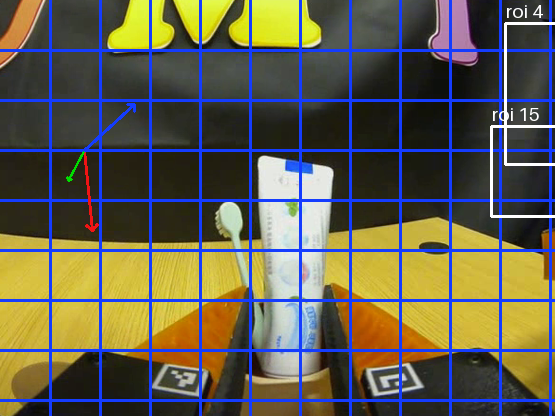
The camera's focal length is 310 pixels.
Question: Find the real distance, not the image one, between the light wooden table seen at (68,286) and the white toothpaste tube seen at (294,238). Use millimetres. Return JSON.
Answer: {"estimate_mm": 306}

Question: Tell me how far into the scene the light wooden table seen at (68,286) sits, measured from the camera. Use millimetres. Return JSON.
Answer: {"estimate_mm": 280}

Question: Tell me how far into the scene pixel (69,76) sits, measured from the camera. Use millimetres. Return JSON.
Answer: {"estimate_mm": 346}

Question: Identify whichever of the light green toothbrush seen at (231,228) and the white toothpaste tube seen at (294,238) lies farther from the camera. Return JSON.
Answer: {"estimate": "light green toothbrush"}

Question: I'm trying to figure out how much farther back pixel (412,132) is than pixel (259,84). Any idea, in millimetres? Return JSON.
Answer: {"estimate_mm": 73}

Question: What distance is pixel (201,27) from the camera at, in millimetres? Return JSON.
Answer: {"estimate_mm": 374}

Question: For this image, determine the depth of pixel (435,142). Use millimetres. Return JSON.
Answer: {"estimate_mm": 503}

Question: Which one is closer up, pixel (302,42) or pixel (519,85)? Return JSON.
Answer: {"estimate": "pixel (302,42)"}

